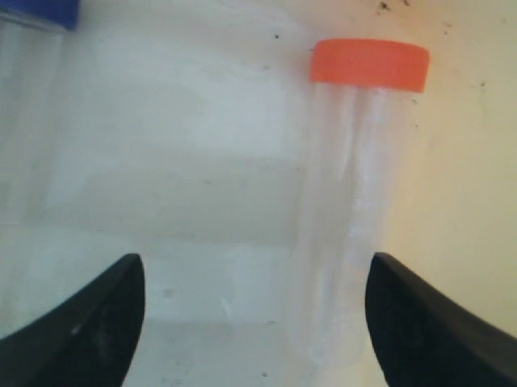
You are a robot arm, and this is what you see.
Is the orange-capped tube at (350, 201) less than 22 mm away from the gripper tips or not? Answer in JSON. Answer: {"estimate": false}
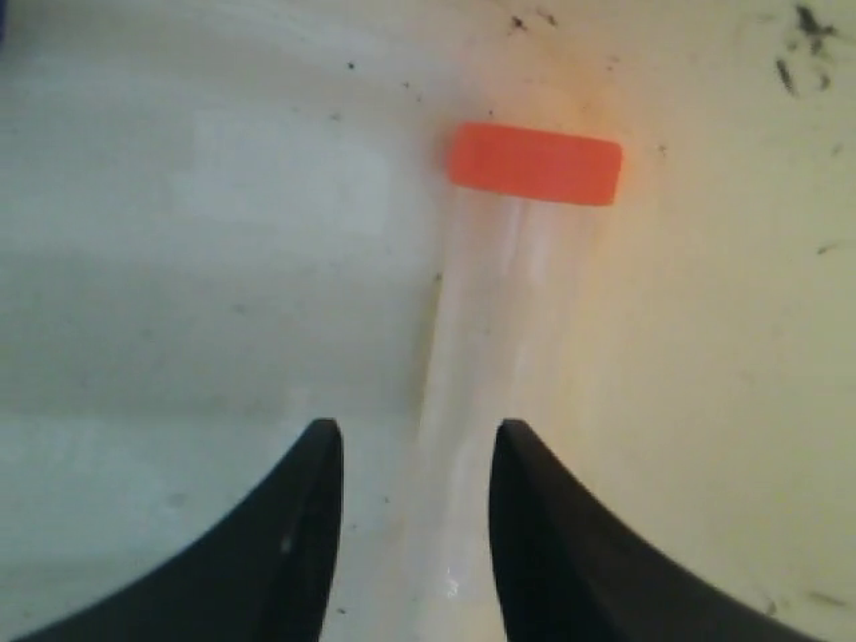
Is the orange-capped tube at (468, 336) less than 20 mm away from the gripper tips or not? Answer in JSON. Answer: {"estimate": false}
